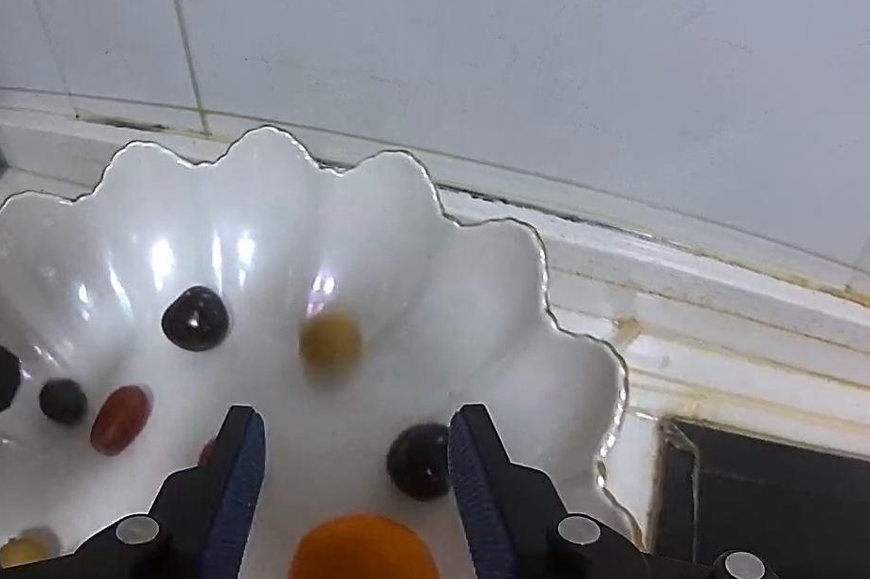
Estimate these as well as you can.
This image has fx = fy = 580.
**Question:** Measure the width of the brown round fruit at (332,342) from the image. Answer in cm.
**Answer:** 2.9

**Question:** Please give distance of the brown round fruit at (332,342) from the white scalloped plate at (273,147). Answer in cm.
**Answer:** 9.0

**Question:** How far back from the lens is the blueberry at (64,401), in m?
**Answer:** 0.228

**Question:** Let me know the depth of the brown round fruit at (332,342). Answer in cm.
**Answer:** 24.7

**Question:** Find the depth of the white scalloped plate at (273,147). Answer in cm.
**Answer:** 25.3

